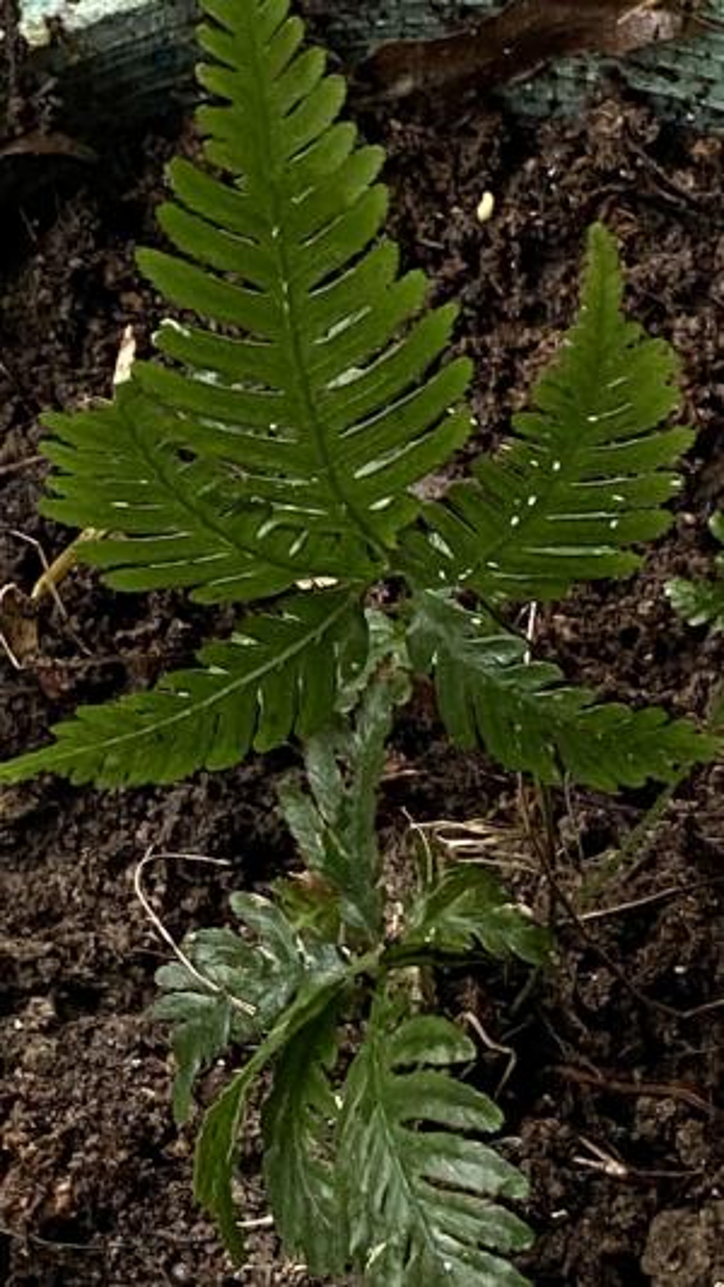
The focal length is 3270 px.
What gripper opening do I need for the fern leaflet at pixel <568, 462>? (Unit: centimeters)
I'd estimate 3.7 centimeters.
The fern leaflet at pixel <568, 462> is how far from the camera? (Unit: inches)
25.6 inches, roughly.
